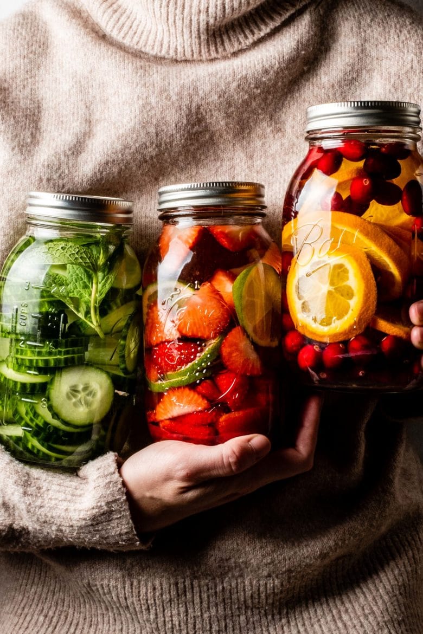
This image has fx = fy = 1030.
Operator: How far should the jaws open to grab the sliced fruit inside jar located at column 332, row 295 (millimeters)? Number only.
Robot: 61
Operator: What size is the silver metal jar lid located at column 212, row 194 along its longest edge (millimeters)? Number only.
Robot: 69
Operator: How far does the lime slice located at column 258, row 303 lie from the point of view of this shot (millimeters)? Number only.
Robot: 679
Operator: How far is the silver metal jar lid located at column 212, row 194 from me, looking through this camera (millimeters)? Number only.
Robot: 676
Operator: How long is the lime slice located at column 258, row 303, as best you can tell (millimeters)? Number only.
Robot: 54
